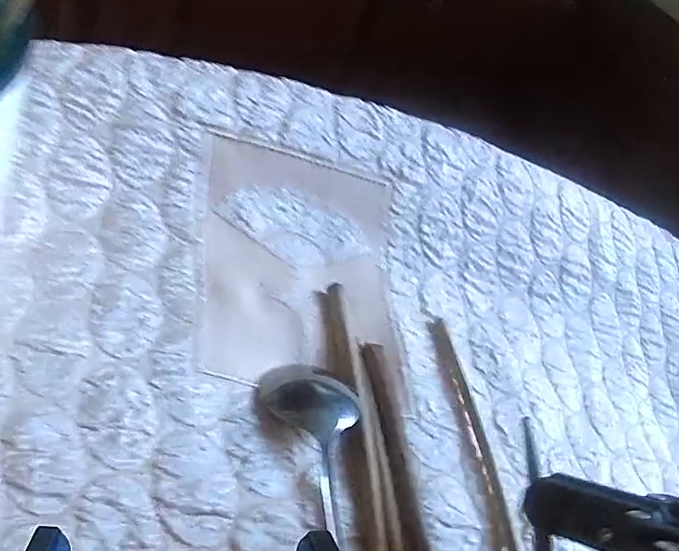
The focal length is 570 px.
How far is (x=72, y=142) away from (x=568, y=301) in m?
0.31

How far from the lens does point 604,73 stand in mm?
938

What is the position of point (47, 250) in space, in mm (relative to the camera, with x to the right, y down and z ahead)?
(-127, -15, 231)

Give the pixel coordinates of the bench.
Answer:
(96, 453)

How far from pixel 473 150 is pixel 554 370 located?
139 millimetres

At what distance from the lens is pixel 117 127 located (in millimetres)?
262

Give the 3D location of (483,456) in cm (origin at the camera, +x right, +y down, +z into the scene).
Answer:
(7.0, 7.9, 25.4)

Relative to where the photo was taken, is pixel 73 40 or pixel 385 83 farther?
pixel 385 83

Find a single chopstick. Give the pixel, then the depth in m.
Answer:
(482, 472), 0.248 m

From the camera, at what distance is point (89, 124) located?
25.6 centimetres

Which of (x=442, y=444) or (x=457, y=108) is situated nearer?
(x=442, y=444)

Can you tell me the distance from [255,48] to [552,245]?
1.967 feet

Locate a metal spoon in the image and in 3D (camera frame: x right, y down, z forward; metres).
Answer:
[305, 397], at (-0.013, 0.050, 0.231)

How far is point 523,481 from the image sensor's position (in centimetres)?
25.6

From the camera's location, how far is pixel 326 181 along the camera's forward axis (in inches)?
11.90

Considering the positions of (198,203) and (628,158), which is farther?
(628,158)

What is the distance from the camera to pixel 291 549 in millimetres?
184

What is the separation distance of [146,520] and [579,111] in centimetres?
105.5

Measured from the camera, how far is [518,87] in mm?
974

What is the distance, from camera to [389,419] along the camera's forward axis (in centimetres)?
24.0
